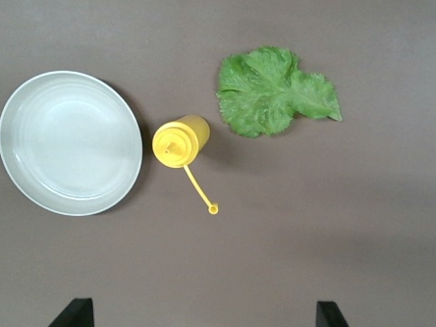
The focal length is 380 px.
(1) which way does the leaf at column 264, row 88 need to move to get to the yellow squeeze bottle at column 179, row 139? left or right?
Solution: left
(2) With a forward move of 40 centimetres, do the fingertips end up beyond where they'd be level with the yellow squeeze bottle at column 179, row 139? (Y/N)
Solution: Y.
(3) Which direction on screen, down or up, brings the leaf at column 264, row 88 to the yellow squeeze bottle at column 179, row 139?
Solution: down
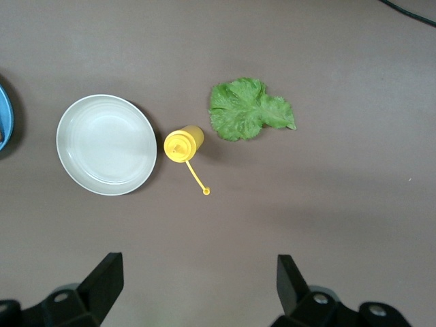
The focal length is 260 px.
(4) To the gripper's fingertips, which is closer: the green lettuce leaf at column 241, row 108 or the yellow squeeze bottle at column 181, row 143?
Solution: yellow squeeze bottle
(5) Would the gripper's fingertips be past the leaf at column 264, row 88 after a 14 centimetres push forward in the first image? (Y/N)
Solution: N.
